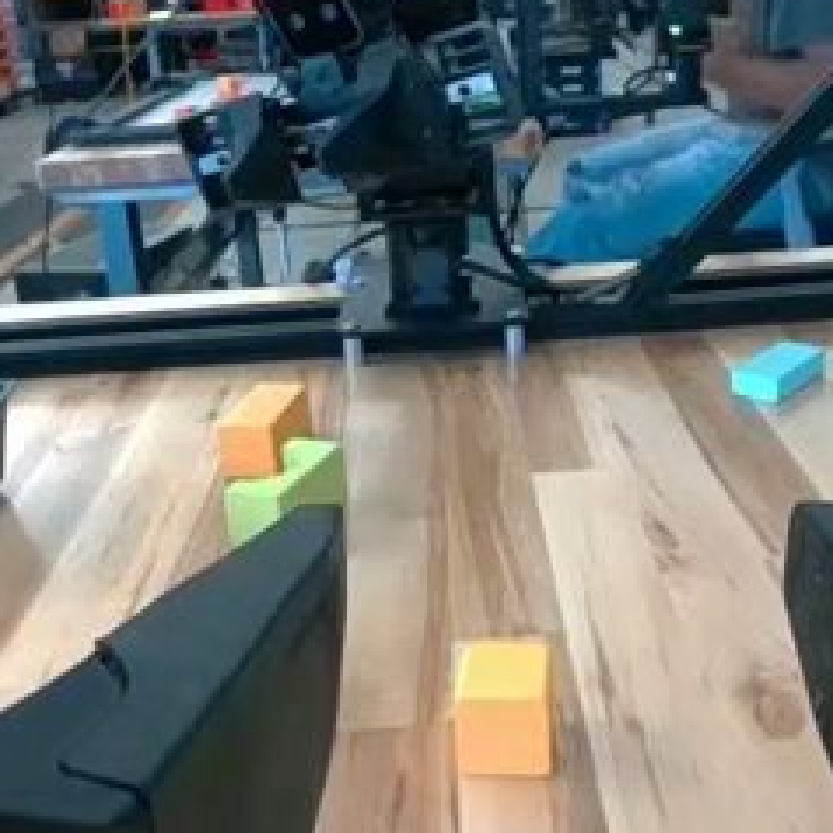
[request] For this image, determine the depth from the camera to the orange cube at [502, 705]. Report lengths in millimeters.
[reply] Approx. 357 mm
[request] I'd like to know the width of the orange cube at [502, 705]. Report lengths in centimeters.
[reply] Approx. 2.9 cm
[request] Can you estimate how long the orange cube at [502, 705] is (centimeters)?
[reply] Approx. 4.2 cm
